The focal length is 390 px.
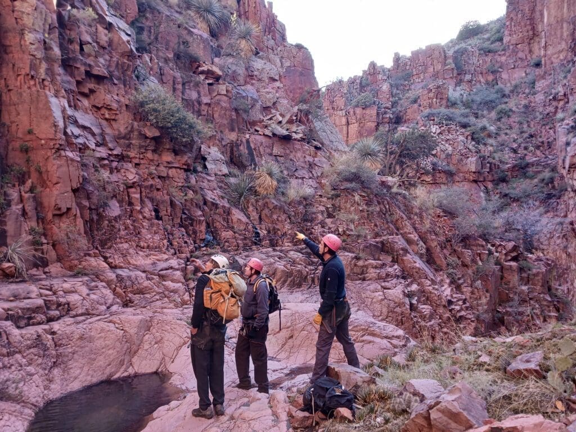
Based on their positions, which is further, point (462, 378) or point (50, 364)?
point (50, 364)

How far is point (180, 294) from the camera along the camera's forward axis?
28.3 feet

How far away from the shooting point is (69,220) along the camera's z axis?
816 cm

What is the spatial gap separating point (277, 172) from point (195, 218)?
3623 mm

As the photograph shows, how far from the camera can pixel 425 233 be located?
44.8 feet

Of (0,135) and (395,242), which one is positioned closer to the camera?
(0,135)

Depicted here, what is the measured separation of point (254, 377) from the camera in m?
5.48

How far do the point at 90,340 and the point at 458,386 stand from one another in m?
5.85

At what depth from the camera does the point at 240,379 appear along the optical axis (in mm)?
5410

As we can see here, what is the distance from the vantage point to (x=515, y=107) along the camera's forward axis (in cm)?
3319

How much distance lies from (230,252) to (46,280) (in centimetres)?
435

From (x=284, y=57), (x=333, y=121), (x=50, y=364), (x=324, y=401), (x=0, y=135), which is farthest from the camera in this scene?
(x=333, y=121)

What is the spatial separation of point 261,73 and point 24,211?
11.7 meters

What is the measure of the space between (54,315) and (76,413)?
2154 mm

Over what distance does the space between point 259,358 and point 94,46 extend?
9.47 meters

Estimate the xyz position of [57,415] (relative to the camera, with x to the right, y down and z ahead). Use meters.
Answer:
(-3.04, 2.64, 5.13)

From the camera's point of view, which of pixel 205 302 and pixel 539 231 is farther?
pixel 539 231

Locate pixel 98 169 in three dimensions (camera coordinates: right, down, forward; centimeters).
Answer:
(-447, -111, 916)

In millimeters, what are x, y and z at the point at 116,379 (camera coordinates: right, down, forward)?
(-2780, 2653, 6277)

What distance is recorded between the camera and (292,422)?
427 cm

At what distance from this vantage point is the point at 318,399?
14.1 ft

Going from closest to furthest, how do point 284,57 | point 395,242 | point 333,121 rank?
point 395,242
point 284,57
point 333,121

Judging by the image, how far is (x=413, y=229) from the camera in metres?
13.4
